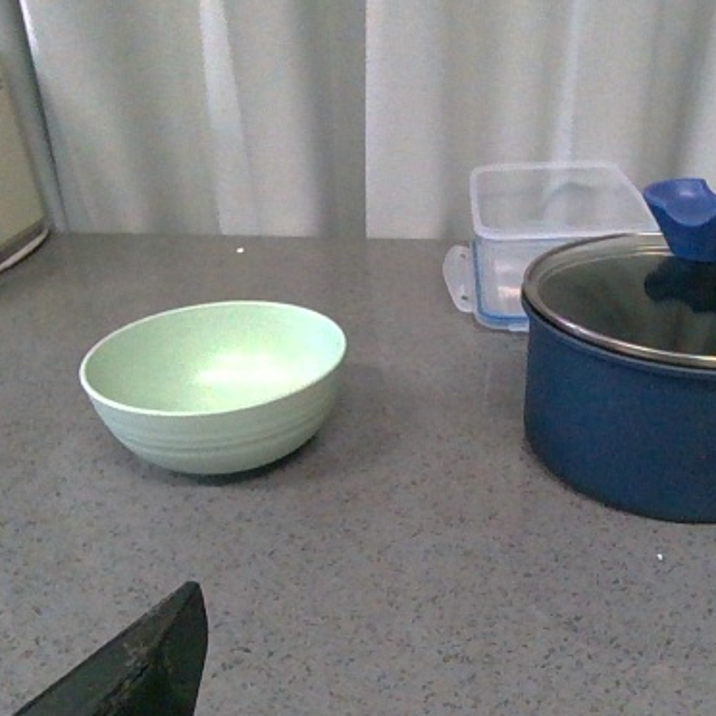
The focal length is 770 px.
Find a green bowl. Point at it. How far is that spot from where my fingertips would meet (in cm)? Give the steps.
Where the fingertips would meet: pixel (503, 605), depth ≈ 10.0 cm
Green bowl: pixel (208, 389), depth ≈ 44.5 cm
Forward = object depth - fingertip depth = 44.5 - 10.0 = 34.5 cm
Right of the fingertips ≈ -14.4 cm
Down from the fingertips ≈ -4.8 cm
Straight-line distance = √(forward² + right² + down²) = √(34.5² + (-14.4)² + (-4.8)²) = 37.7 cm
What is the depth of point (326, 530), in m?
0.356
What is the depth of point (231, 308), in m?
0.446
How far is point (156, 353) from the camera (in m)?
0.427
